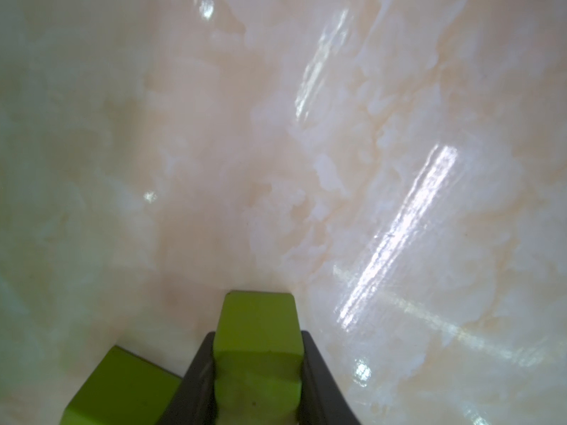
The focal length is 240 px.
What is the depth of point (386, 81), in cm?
8.0
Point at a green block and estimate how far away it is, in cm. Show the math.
Position in the image: (257, 338)
Edge pixels: (214, 358), (302, 356)
Size in pixels = √((302 − 214)² + (358 − 356)²) = 88 px
True size ≈ 2.8 cm
Distance from the camera = focal length × true size ÷ size in pixels = 240 × 2.8 ÷ 88 = 7.6 cm
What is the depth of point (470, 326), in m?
0.101
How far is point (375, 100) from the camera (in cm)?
8.2
